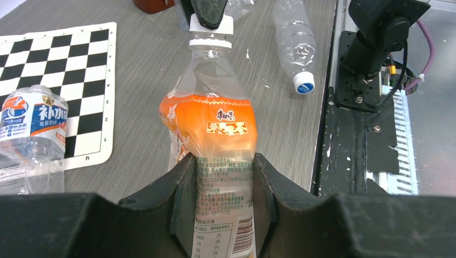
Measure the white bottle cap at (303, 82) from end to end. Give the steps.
Actual size: about 3.5 cm
Opposite edges: (301, 72), (306, 93)
Size in the image = sqrt((306 - 301)^2 + (93 - 72)^2) = 22 px
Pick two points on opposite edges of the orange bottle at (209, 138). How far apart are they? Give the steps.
Actual size: about 5.7 cm
Opposite edges: (171, 146), (256, 129)
Size in the image = sqrt((256 - 171)^2 + (146 - 129)^2) = 87 px
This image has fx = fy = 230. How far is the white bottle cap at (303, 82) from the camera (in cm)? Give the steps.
Depth = focal length * actual size / size in the image = 230 * 3.5 / 22 = 36.6 cm
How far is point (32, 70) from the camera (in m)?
0.424
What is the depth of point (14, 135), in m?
0.277
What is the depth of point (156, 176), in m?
0.320
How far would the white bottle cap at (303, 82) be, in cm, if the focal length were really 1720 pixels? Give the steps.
Depth = focal length * actual size / size in the image = 1720 * 3.5 / 22 = 273.6 cm
